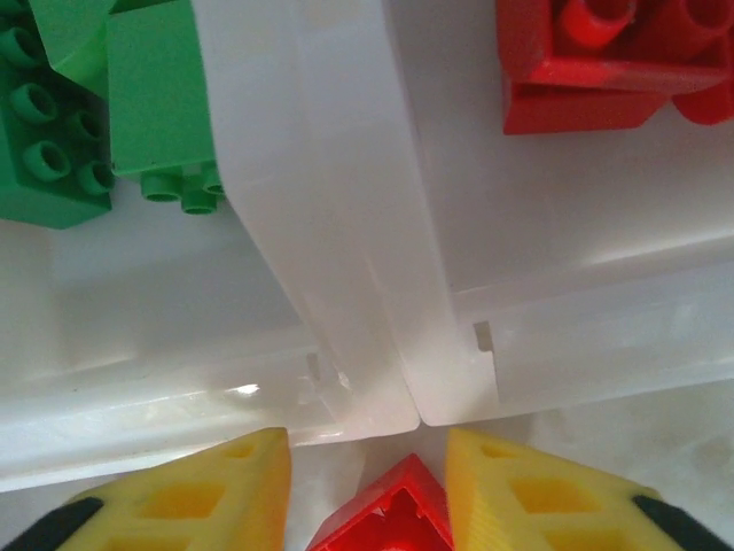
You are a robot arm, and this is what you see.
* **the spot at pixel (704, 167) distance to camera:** 107 mm.
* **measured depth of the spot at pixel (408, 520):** 97 mm.
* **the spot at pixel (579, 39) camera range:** 71 mm.
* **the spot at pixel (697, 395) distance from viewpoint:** 107 mm.
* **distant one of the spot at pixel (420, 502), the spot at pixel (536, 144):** The spot at pixel (536, 144).
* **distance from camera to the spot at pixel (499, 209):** 115 mm.
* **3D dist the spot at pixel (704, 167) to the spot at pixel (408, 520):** 107 mm.
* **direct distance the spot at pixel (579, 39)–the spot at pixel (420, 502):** 90 mm.
